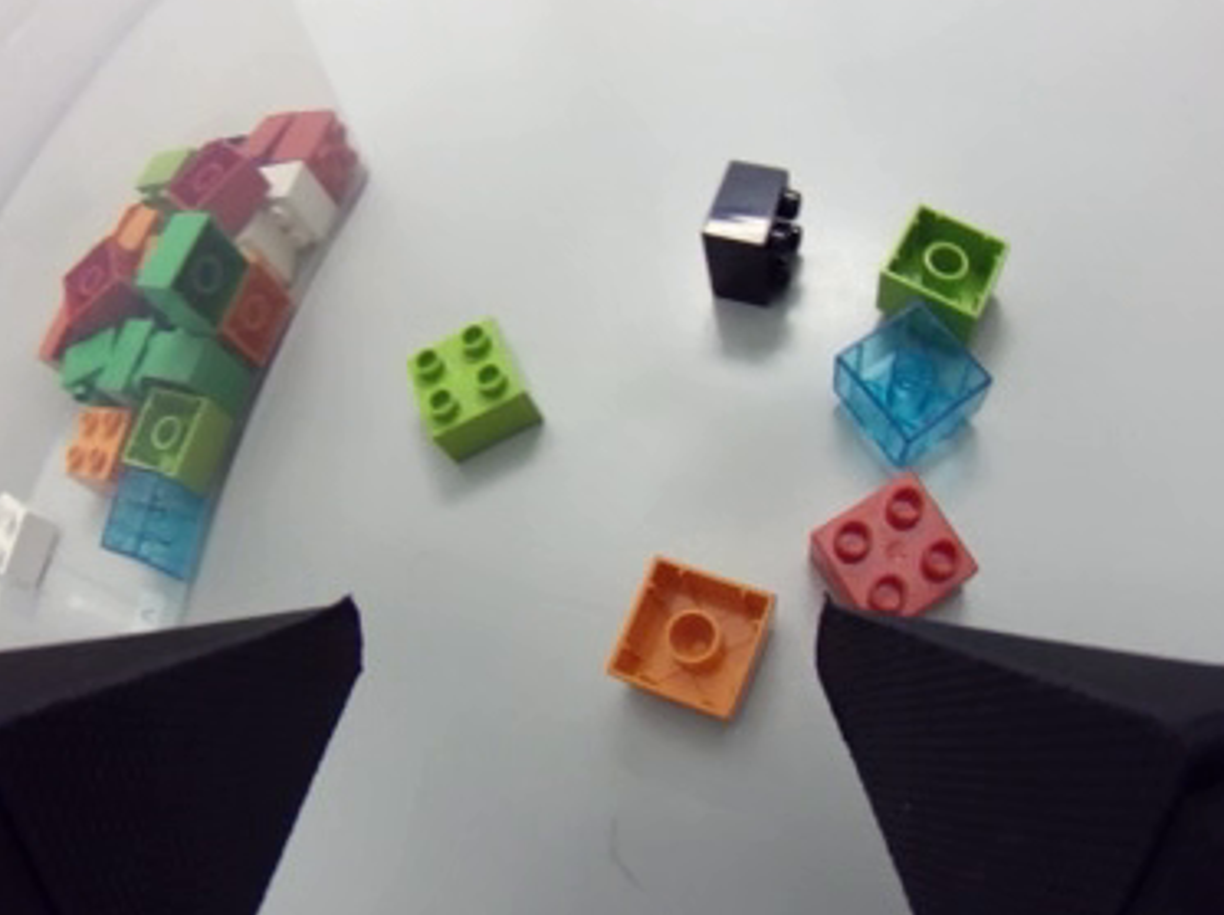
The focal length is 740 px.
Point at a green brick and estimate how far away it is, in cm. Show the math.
Pixel: (467, 375)
Endpoints: (444, 341), (494, 441)
Apparent size = √((494 - 444)² + (441 - 341)²) = 112 px
Real size ≈ 3.5 cm
Depth = focal length × real size / apparent size = 740 × 3.5 / 112 = 23.1 cm
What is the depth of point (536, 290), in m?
0.253
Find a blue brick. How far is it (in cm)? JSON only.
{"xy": [913, 382], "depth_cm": 18.2}
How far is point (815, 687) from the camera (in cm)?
17.5
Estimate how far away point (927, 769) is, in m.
0.074
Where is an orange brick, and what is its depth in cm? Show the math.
Pixel: (687, 650)
Endpoints: (630, 612), (756, 660)
Apparent size = √((756 - 630)² + (660 - 612)²) = 135 px
Real size ≈ 3.4 cm
Depth = focal length × real size / apparent size = 740 × 3.4 / 135 = 18.6 cm
